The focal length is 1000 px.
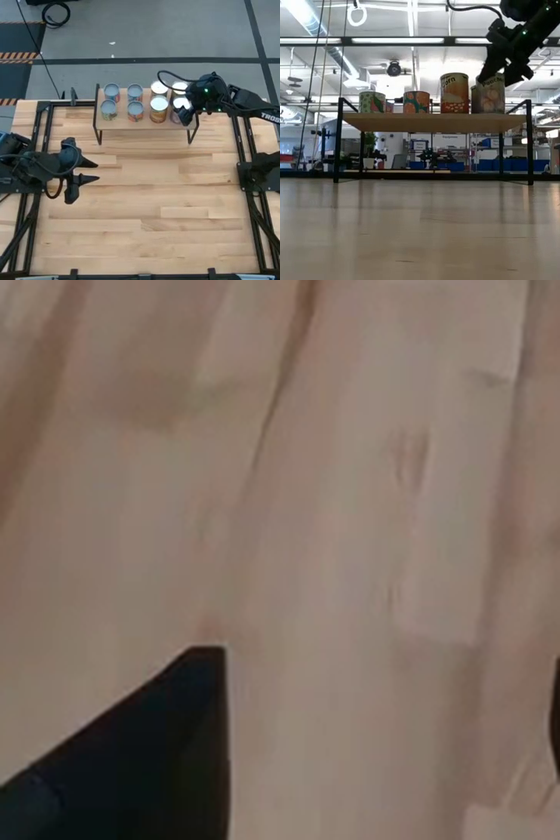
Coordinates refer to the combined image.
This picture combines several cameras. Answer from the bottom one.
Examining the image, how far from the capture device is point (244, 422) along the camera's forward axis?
0.565 metres

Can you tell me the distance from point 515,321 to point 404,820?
0.342m

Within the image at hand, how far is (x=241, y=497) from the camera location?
1.761 ft

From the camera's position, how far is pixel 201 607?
19.61 inches

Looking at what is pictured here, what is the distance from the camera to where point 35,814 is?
69mm

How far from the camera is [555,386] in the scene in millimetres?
609

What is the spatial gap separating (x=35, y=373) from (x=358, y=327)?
0.197m

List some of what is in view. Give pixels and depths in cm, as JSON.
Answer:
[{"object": "bare table", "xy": [376, 499], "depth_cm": 54.6}]

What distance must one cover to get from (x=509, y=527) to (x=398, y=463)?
72 millimetres

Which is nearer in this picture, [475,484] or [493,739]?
[493,739]

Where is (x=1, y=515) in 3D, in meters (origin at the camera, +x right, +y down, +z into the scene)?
(-0.141, -0.023, 0.514)

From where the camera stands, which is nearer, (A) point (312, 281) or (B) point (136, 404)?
(B) point (136, 404)

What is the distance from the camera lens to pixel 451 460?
22.33 inches

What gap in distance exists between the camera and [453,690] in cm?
48.9

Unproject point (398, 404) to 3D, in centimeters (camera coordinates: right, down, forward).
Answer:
(7.1, -9.2, 58.6)

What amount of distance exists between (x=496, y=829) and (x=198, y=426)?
0.267 metres

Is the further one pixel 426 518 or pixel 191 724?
pixel 426 518

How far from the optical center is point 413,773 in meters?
0.465
